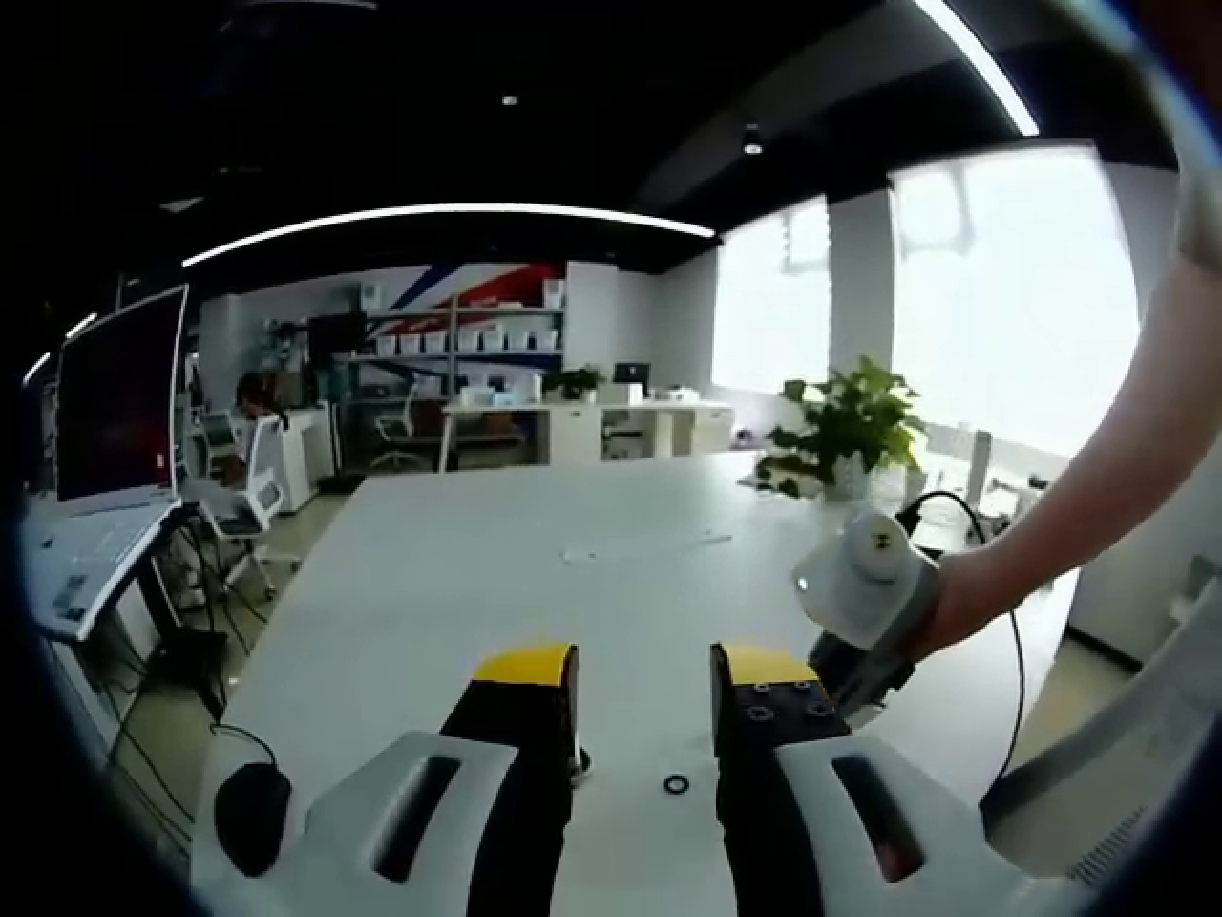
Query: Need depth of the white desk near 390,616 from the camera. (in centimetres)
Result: 41.3 centimetres
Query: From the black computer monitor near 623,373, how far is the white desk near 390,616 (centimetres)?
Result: 354.2 centimetres
